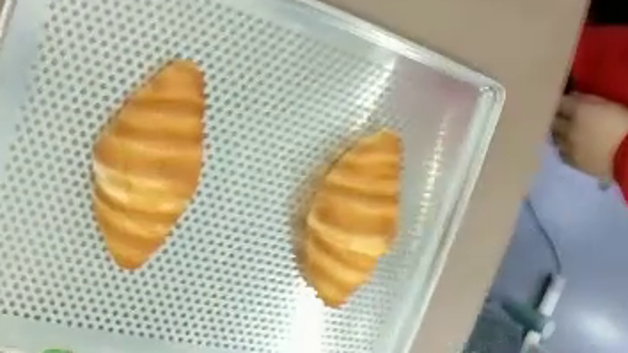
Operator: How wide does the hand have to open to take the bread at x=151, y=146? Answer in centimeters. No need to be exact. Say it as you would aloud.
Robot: Seven centimetres
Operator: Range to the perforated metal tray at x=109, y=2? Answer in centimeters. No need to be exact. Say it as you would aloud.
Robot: Forty-one centimetres
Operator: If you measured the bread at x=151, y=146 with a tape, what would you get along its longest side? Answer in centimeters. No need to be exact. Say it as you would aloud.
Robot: Thirteen centimetres
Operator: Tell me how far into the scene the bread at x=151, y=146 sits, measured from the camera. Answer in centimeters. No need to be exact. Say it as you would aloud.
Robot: Forty centimetres
